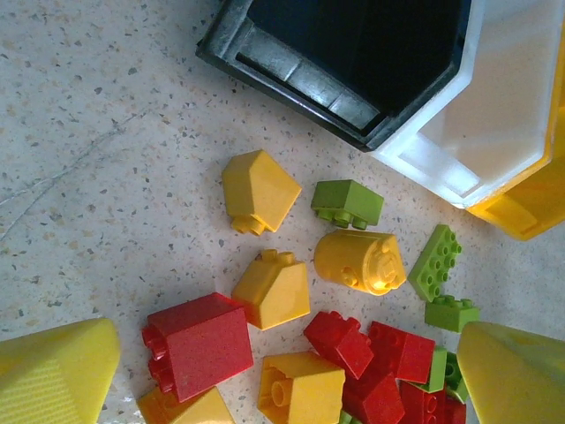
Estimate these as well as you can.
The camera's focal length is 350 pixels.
Suppose the robot picks up the red brick @ column 197, row 339, then the green lego @ column 344, row 202. Which way does its hand move between the picks, left or right?
Options: left | right
right
To centre the red brick @ column 197, row 339 in view, should the wrist camera pan right or left?
Options: left | right
left
If your eyes travel up the frame, which of the red brick @ column 197, row 339 or the green lego @ column 344, row 202 is the final one they meet?
Options: the green lego | the red brick
the green lego
